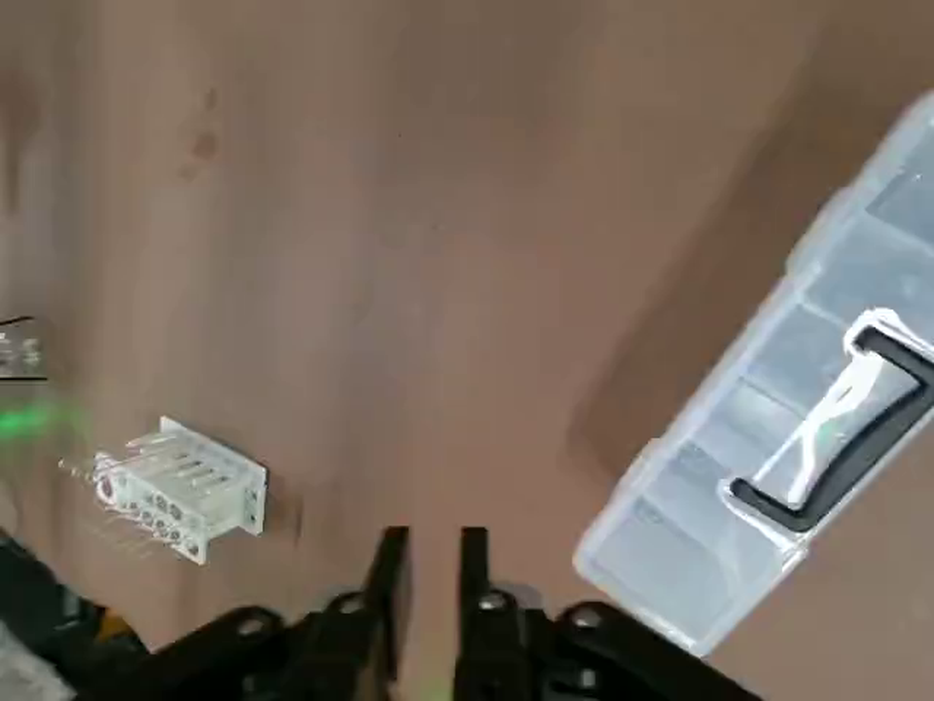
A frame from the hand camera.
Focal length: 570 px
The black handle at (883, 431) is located 30 cm from the end effector's fingertips.
